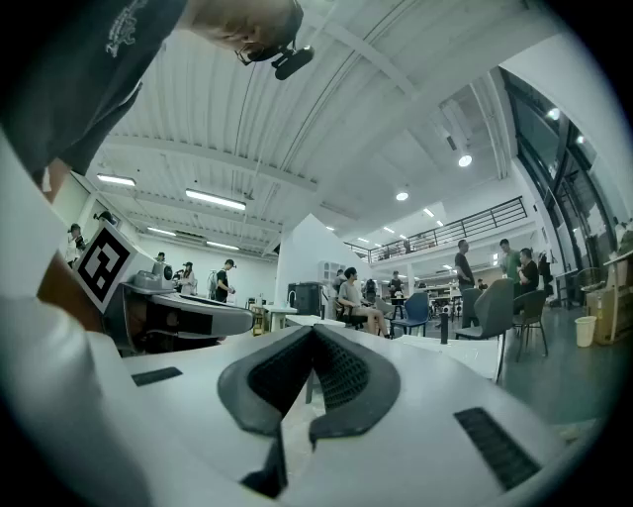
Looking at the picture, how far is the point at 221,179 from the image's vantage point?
2.42 metres

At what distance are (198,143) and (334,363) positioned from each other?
2.85m

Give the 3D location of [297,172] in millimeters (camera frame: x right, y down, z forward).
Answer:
(-291, -1276, 2271)

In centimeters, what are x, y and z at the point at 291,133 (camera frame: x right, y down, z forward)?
(-30.4, -151.1, 161.6)

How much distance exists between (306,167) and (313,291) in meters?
2.32

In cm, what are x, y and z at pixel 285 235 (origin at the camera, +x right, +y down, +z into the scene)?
(-77.4, -40.7, 383.3)

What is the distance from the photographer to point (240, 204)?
8.330 feet

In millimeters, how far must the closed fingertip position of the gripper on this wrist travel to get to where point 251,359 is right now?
52

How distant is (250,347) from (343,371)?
55 millimetres

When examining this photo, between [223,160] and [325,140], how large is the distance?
4.911ft

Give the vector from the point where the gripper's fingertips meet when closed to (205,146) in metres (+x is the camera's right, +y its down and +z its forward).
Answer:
(-1.638, -1.624, 1.553)

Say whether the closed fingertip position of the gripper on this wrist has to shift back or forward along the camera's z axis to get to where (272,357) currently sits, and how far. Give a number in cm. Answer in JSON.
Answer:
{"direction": "back", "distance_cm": 4.1}

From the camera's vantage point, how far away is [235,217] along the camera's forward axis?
3489 mm

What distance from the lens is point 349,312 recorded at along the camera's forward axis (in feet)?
8.03

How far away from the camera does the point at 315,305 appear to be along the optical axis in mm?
2939

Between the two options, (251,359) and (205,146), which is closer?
(251,359)

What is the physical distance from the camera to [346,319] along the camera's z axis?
2.52 meters

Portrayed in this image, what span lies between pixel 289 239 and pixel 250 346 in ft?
12.60

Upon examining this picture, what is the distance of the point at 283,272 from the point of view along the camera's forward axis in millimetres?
3564

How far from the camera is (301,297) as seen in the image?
3097mm

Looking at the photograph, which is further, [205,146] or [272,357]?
[205,146]

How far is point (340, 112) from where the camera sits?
131.0 centimetres

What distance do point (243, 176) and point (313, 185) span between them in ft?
4.16
